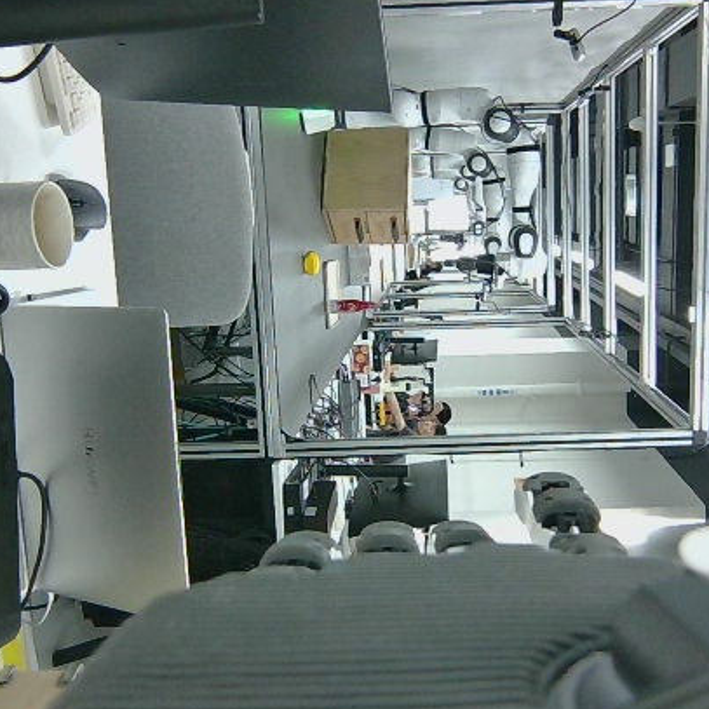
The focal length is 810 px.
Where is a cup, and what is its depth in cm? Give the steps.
Position in the image: (2, 225)
Edges: (8, 183), (8, 269)
Span in pixels = 269 - 183 = 86 px
True span: about 8.1 cm
Depth = focal length * true span / span in pixels = 810 * 8.1 / 86 = 76.3 cm
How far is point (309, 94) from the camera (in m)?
0.798
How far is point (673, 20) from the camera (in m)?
2.326
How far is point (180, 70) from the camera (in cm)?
82.0
